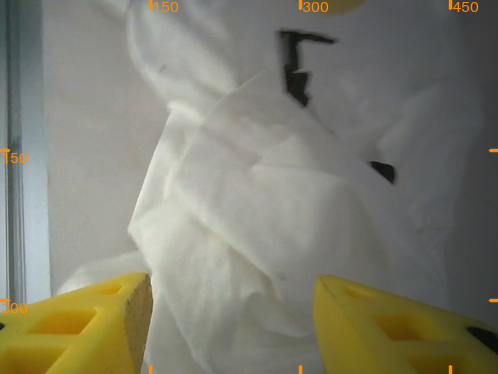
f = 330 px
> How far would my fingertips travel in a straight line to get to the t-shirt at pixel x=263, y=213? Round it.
approximately 6 cm
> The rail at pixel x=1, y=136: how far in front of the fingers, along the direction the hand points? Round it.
approximately 13 cm
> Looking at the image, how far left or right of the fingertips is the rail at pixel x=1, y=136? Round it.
left 15 cm
